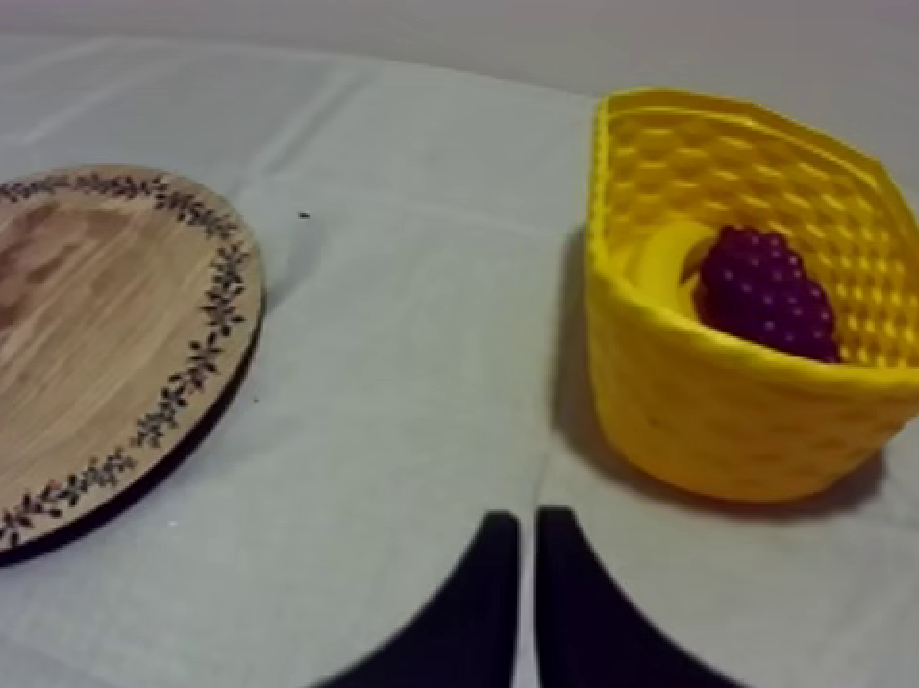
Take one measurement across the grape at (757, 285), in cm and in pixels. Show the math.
Actual size ≈ 8.0 cm
Edge pixels: (698, 267), (832, 309)
Size in the image = √((832 - 698)² + (309 - 267)²) = 140 px
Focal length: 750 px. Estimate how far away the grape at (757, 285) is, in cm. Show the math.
Distance = focal length × actual size / size in the image = 750 × 8.0 / 140 = 42.9 cm
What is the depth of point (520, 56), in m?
0.610
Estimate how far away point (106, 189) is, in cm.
41.8
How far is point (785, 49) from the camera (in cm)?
57.7
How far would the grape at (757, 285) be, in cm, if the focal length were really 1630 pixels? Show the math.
Distance = focal length × actual size / size in the image = 1630 × 8.0 / 140 = 93.1 cm
